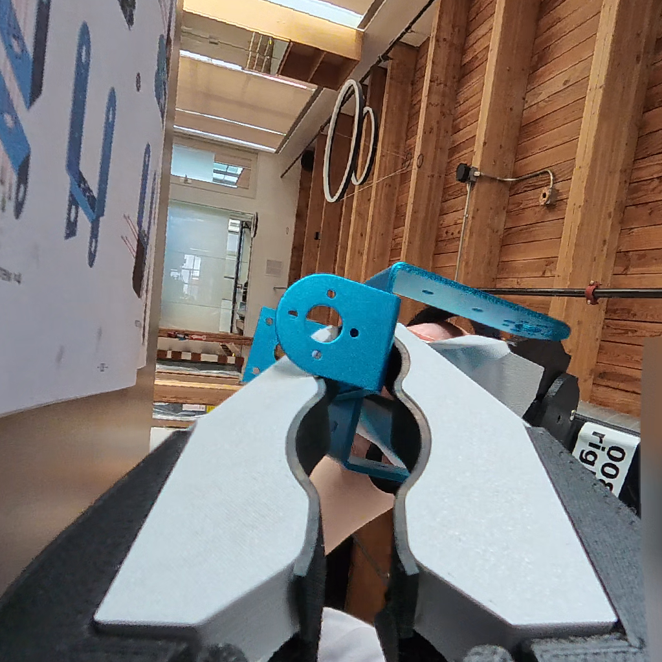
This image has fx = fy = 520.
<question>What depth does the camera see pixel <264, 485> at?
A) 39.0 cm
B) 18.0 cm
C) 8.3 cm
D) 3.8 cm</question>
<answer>C) 8.3 cm</answer>
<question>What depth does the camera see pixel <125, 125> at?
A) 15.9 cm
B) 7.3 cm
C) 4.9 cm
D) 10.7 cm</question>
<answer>A) 15.9 cm</answer>
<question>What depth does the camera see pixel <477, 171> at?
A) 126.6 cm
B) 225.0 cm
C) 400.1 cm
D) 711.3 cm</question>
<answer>C) 400.1 cm</answer>
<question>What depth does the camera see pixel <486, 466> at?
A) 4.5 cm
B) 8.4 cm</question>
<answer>B) 8.4 cm</answer>
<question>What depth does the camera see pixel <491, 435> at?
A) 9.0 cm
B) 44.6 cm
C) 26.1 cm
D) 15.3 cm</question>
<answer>A) 9.0 cm</answer>
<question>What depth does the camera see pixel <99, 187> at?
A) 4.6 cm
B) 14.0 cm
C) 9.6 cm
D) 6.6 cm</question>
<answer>B) 14.0 cm</answer>
